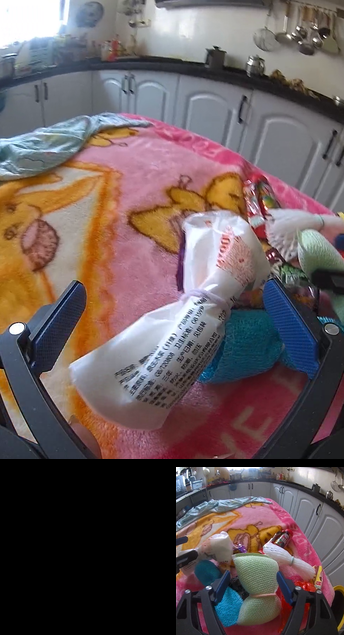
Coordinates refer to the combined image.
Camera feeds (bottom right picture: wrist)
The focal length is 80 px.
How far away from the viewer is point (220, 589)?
7.3 centimetres

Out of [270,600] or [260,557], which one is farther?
[260,557]

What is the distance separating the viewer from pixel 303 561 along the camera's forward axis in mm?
157

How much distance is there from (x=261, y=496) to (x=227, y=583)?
1.743 metres

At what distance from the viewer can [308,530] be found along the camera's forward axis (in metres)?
0.777

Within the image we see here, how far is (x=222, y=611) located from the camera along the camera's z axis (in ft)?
0.291

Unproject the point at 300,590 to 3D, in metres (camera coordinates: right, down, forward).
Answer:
(0.045, 0.042, 0.070)

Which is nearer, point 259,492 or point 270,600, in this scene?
point 270,600

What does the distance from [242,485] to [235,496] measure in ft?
0.840

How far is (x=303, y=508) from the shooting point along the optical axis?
29.04 inches

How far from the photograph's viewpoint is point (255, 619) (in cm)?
8.5

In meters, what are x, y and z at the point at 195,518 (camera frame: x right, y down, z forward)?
(-0.398, -0.207, 0.345)

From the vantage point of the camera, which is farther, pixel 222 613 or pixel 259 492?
pixel 259 492

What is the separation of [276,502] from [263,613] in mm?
1585

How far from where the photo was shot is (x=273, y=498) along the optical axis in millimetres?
1330

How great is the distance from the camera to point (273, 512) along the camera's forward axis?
0.387m

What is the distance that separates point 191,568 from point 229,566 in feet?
0.324

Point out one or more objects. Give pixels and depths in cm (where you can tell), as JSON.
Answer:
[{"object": "yellow-rimmed bin", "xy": [343, 602]}, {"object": "light blue cloth", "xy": [215, 505], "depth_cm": 40.5}, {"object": "teal foam net", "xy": [228, 606]}, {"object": "white foam net", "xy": [286, 557]}, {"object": "red snack packet", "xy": [282, 538], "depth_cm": 22.2}, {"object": "light green foam net", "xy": [256, 583]}]
